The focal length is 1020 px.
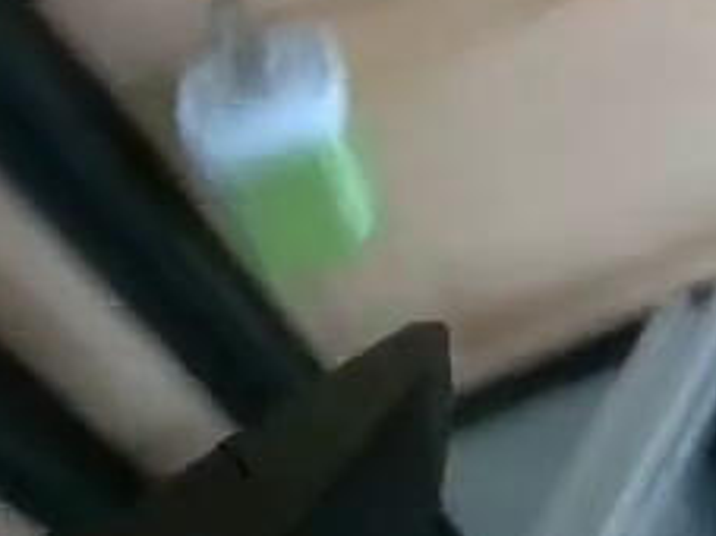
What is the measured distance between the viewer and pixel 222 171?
0.631ft

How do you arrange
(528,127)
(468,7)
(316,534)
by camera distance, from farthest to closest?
1. (528,127)
2. (468,7)
3. (316,534)

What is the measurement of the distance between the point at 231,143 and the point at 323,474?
123 millimetres

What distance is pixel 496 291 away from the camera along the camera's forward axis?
0.253 metres

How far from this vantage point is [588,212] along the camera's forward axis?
23.8cm

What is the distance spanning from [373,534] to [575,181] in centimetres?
16.3

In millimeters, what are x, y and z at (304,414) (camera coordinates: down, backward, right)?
(11, -83, -4)

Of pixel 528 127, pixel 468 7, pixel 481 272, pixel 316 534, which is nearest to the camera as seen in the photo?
pixel 316 534

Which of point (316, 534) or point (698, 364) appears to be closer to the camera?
point (316, 534)

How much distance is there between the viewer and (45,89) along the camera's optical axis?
7.42 inches

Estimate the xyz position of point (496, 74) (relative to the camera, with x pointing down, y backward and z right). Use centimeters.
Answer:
(-4.0, -21.0, 2.9)

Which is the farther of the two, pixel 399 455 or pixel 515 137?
pixel 515 137

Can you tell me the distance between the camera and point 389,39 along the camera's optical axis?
0.663 feet

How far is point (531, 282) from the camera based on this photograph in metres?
0.252

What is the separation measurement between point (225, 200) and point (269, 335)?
0.033 metres

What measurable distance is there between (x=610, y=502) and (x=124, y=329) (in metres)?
0.120

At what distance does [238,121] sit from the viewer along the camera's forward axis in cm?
18.9

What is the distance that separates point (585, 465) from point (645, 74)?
0.329 feet

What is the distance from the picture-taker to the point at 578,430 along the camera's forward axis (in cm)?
29.4

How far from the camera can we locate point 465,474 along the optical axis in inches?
11.87

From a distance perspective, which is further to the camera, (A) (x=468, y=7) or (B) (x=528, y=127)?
(B) (x=528, y=127)

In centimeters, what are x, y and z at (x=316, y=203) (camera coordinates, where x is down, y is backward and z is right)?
(-1.3, -20.2, -0.7)

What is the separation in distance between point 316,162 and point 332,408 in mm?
115
